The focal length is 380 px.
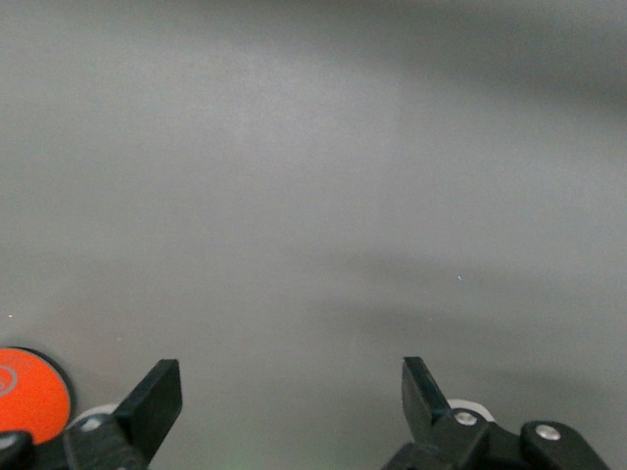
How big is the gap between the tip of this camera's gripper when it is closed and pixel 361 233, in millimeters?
411

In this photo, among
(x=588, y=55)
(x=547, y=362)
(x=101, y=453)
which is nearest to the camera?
(x=101, y=453)

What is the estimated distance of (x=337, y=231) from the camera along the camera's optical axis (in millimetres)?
563

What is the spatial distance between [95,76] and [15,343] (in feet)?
1.51

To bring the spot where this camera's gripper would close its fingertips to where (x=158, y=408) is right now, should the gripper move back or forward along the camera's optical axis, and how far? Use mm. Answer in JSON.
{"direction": "back", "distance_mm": 33}

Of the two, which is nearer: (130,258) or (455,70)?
(455,70)

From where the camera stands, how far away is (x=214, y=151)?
21.67 inches

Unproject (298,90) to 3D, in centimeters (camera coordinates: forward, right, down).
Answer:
(52.6, -2.5, -20.7)

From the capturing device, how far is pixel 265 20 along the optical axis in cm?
51.0

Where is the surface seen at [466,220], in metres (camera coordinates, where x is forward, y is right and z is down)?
(0.548, 0.218, -0.027)

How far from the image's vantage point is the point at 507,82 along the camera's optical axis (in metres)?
0.51

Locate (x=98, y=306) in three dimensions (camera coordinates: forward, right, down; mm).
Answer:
(613, -354, 110)

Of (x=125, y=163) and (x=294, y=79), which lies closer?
(x=294, y=79)

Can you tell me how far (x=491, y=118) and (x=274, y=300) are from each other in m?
0.41

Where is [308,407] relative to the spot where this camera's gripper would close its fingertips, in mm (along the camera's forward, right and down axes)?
(462, -4, 217)

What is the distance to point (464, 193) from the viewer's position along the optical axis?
0.54m

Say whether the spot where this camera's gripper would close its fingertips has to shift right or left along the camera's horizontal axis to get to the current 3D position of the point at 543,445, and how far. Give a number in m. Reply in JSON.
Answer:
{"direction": "right", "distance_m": 0.066}

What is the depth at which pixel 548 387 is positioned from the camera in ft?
1.95

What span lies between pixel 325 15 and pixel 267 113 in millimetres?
149

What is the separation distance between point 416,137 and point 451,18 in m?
0.16

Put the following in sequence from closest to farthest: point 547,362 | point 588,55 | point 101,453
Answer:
point 101,453, point 588,55, point 547,362

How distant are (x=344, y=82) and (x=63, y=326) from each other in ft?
1.94

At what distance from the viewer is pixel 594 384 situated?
587mm

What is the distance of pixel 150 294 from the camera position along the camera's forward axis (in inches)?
23.72

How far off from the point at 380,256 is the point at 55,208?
0.51 meters

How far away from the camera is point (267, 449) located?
64.8cm
